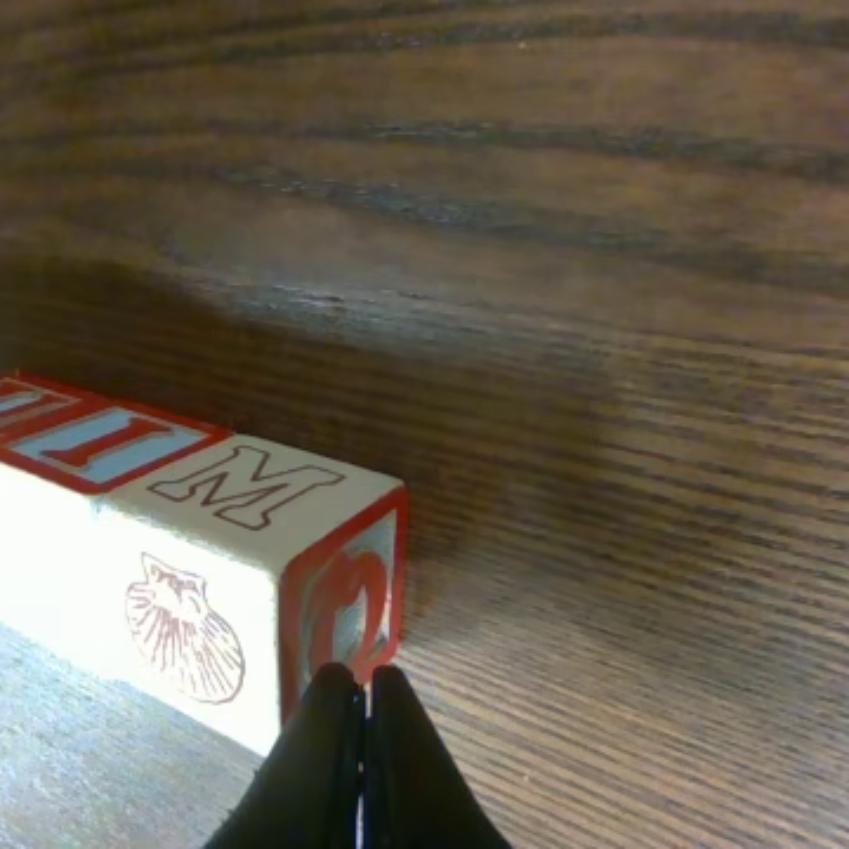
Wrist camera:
> Which way should I jog the tool to line it up with the shell at x=187, y=619, left or right?
left
> How far past the fingertips, in the pointing direction, is the shell at x=187, y=619? Give it in centimeters.
0.5 centimetres
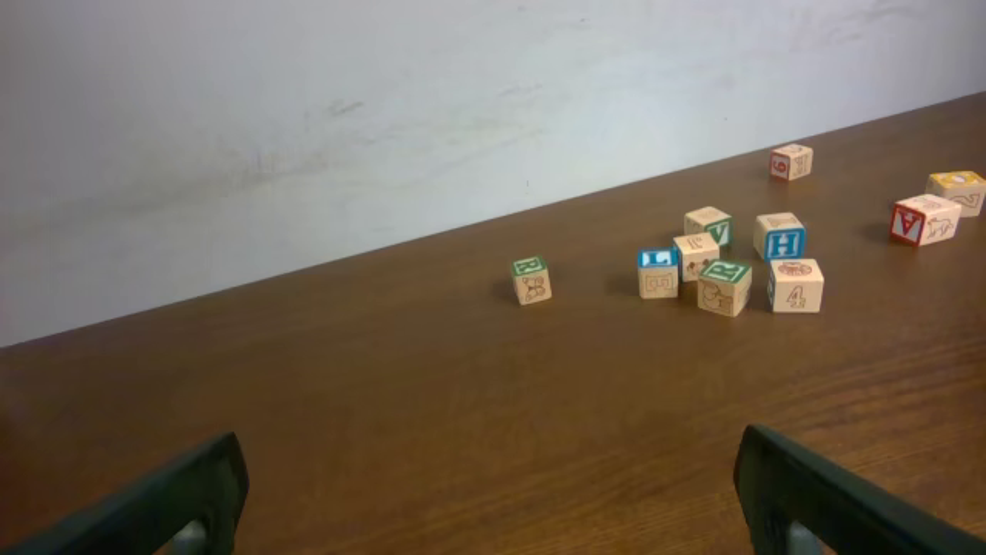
> Which way should I jog the tool to line it up with the blocks at x=724, y=289, left or right?
right
> How far past the fingertips, in the pointing direction, is the blocks at x=724, y=289? Give it in centimeters.
26.3 centimetres
